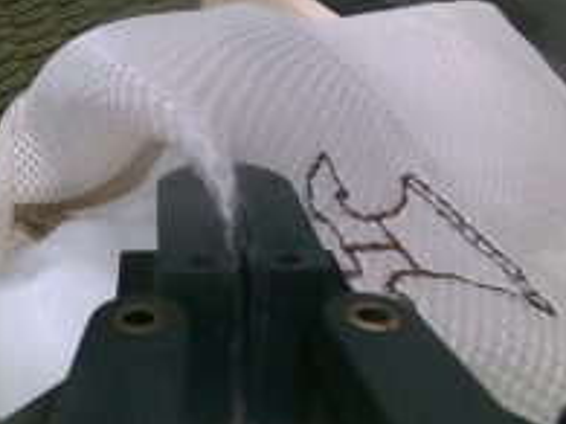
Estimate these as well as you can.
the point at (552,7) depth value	67 inches
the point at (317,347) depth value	3 inches
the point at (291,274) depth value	3 inches
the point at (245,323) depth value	3 inches
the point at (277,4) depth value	19 inches
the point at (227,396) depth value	3 inches
